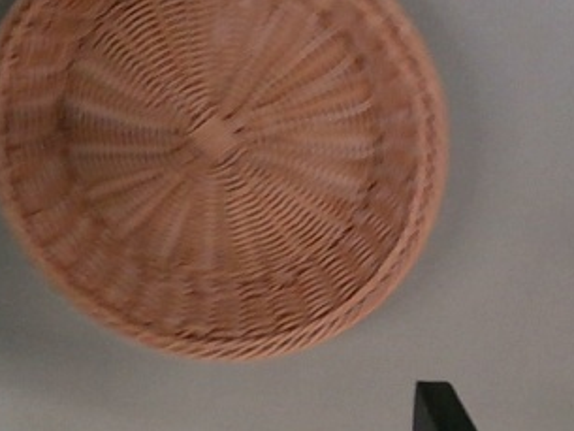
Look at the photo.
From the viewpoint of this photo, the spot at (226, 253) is 0.521 m away.
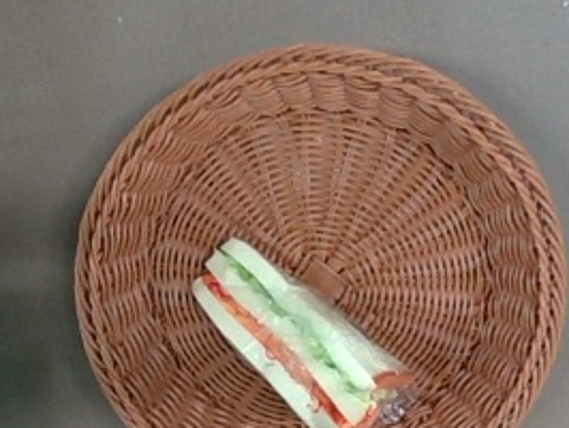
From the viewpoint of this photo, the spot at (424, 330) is 0.537 m away.
